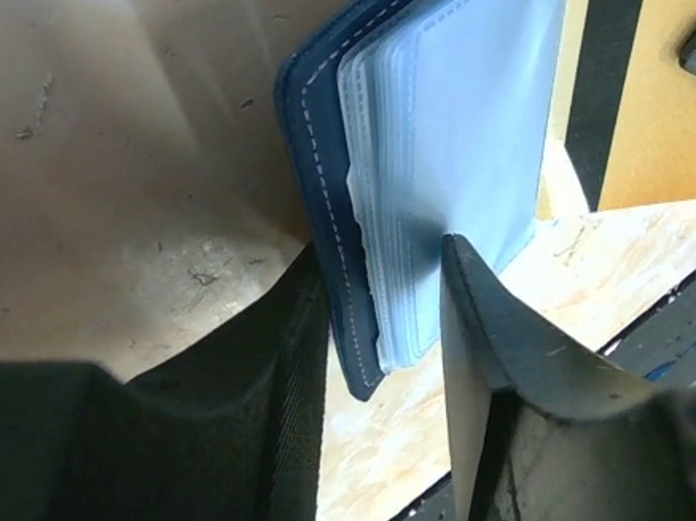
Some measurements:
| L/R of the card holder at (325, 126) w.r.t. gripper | left |
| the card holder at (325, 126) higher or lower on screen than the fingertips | higher |
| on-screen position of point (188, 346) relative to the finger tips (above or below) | below |
